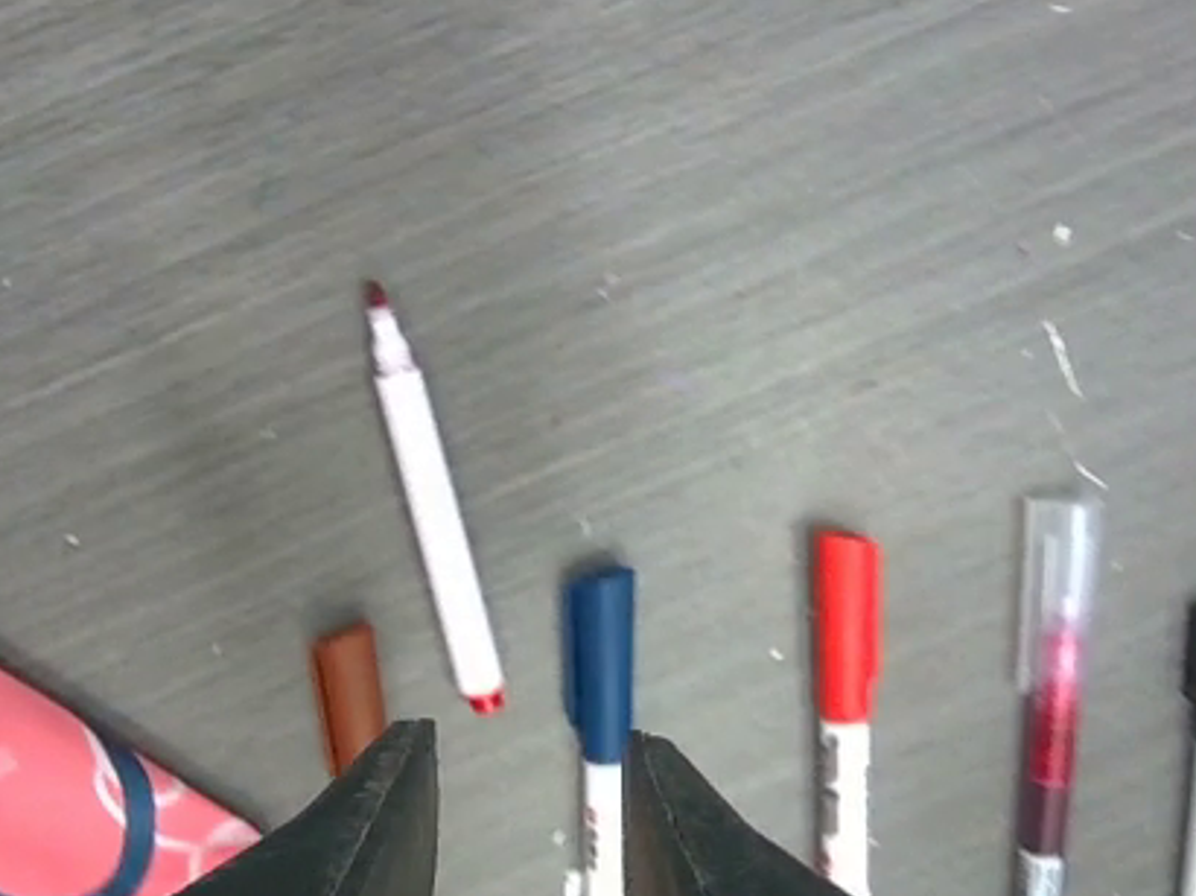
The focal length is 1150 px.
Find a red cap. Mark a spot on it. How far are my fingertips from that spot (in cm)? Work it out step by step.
Where the fingertips would meet: at (523, 748), depth ≈ 14.9 cm
Red cap: at (847, 561), depth ≈ 23.5 cm
Ahead = object depth - fingertip depth = 23.5 - 14.9 = 8.6 cm
Right of the fingertips ≈ 6.5 cm
Down from the fingertips ≈ -2.8 cm
Total distance = √(ahead² + right² + down²) = √(8.6² + 6.5² + (-2.8)²) = 11.1 cm
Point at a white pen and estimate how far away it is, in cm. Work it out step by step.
Position in the image: (427, 480)
Edge pixels: (373, 284), (488, 713)
Size in the image = √((488 - 373)² + (713 - 284)²) = 444 px
Physical size ≈ 8.8 cm
Depth = focal length × physical size / size in the image = 1150 × 8.8 / 444 = 22.8 cm
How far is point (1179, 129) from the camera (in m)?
0.227
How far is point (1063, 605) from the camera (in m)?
0.247
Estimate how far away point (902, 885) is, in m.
0.269
